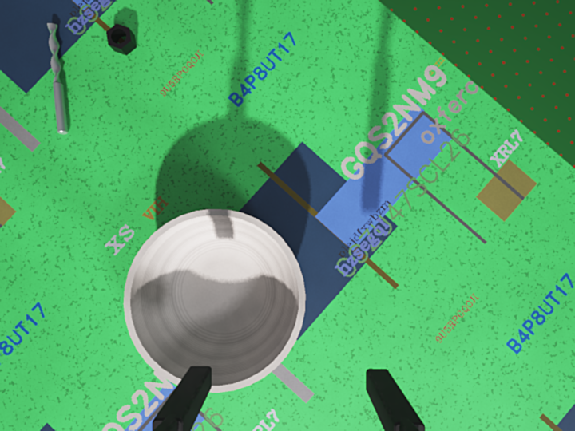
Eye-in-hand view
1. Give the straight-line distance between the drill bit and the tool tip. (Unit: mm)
195
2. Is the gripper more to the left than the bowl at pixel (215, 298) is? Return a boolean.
false
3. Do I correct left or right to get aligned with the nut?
left
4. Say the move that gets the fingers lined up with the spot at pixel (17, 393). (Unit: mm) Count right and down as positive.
(-146, +26)
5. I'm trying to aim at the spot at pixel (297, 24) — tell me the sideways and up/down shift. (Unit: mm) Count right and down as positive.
(+5, -179)
